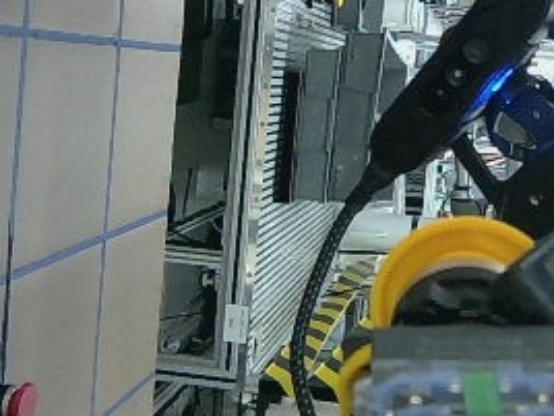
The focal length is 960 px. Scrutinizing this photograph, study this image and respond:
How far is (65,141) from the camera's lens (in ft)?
3.547

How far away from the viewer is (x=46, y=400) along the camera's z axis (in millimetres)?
1123

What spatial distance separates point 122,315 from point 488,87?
42.12 inches

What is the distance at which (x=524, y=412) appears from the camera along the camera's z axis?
138 mm

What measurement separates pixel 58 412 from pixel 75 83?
37.9 cm

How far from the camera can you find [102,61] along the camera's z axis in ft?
3.757

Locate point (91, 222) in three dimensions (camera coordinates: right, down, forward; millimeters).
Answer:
(-218, 16, 1182)

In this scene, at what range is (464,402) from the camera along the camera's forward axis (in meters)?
0.140

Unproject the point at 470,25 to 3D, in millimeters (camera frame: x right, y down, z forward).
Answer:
(63, -60, 306)

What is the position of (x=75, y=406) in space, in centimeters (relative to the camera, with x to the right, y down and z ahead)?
(-23.7, 23.5, 120.6)

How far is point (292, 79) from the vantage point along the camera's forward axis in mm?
2188

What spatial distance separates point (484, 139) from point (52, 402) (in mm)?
875

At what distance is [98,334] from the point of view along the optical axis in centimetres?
125.0

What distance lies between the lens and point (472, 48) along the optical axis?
1.002 feet

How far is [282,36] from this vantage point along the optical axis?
6.741 feet
